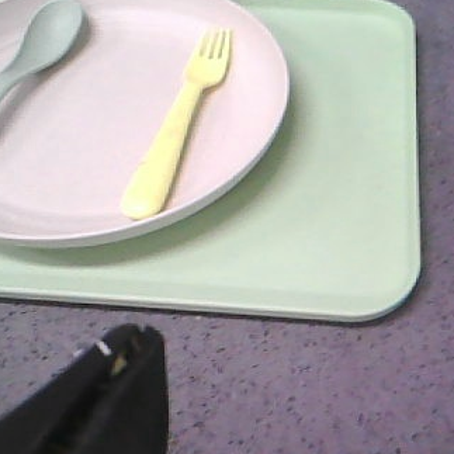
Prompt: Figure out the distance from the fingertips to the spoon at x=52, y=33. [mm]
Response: 400 millimetres

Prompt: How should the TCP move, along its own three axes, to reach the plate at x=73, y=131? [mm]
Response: left: 154 millimetres, then down: 47 millimetres, then forward: 297 millimetres

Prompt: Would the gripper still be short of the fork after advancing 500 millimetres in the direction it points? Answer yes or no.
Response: no

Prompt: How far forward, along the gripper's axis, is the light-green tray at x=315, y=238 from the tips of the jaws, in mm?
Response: 233 millimetres

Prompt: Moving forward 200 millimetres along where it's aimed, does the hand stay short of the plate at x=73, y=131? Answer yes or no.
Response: yes

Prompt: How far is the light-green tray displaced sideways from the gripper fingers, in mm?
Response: left: 9 millimetres

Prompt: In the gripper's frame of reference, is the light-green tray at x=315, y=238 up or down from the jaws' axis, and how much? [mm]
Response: down: 86 millimetres

